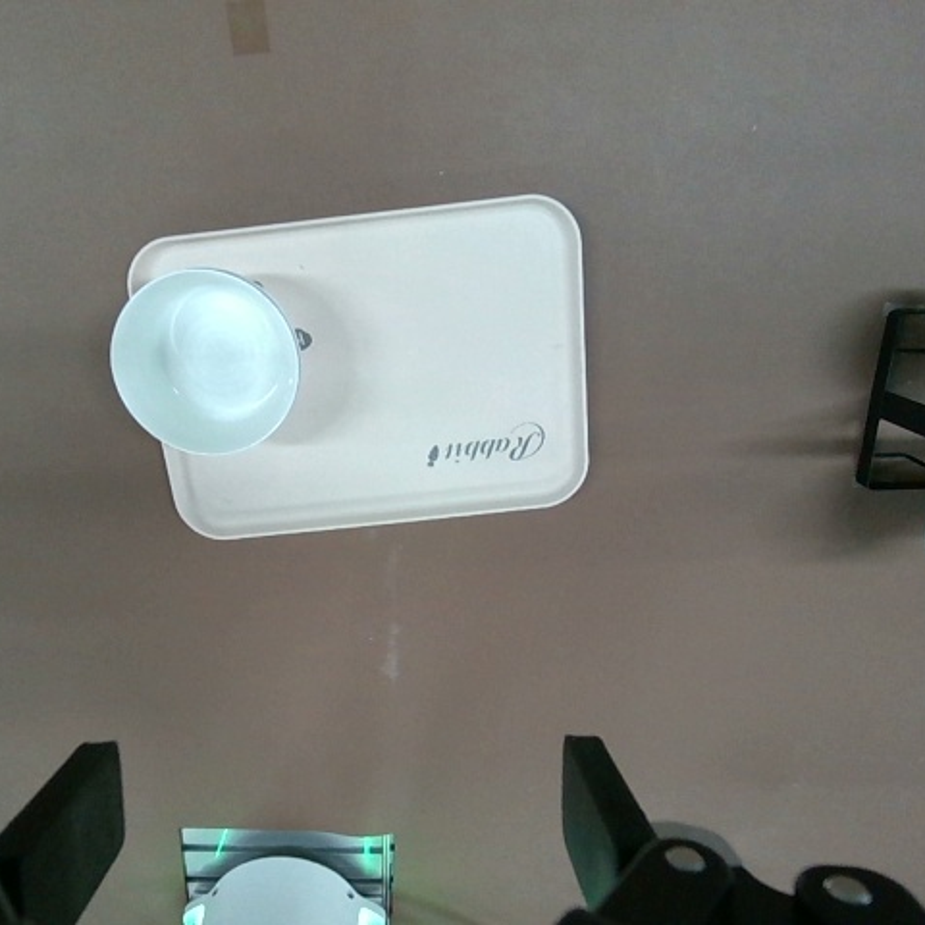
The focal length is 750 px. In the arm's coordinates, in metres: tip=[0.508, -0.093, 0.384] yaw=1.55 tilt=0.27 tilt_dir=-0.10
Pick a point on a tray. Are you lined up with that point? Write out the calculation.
Tray: at (440, 313)
Spot straight below the gripper: (388, 367)
Offset right in the picture ≈ 0.036 m
Offset up in the picture ≈ 0.038 m
Picture right, in the arm's axes = (cos(yaw), sin(yaw)) = (cos(1.55), sin(1.55)) = (0.021, 1.000)
Picture up, in the arm's axes = (-sin(yaw), cos(yaw)) = (-1.000, 0.021)
Move = offset right × picture right + offset up × picture up = 0.036 × (0.021, 1.000) + 0.038 × (-1.000, 0.021) = (-0.037, 0.037) m
Goal = tip + move = (0.508, -0.093) + (-0.037, 0.037) = (0.471, -0.056) m
Length of the move = √((-0.037)² + 0.037²) = 0.052 m
Lined up (within 0.02 m)? 0.052 ≥ 0.02, so no
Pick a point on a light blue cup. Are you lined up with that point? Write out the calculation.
Light blue cup: at (205, 361)
Spot straight below the gripper: (388, 367)
Offset right in the picture ≈ -0.126 m
Offset up in the picture ≈ 0.010 m
Picture right, in the arm's axes = (cos(yaw), sin(yaw)) = (cos(1.55), sin(1.55)) = (0.021, 1.000)
Picture up, in the arm's axes = (-sin(yaw), cos(yaw)) = (-1.000, 0.021)
Move = offset right × picture right + offset up × picture up = -0.126 × (0.021, 1.000) + 0.010 × (-1.000, 0.021) = (-0.013, -0.126) m
Goal = tip + move = (0.508, -0.093) + (-0.013, -0.126) = (0.495, -0.219) m
Length of the move = √((-0.013)² + (-0.126)²) = 0.127 m
Lined up (within 0.02 m)? 0.127 ≥ 0.02, so no
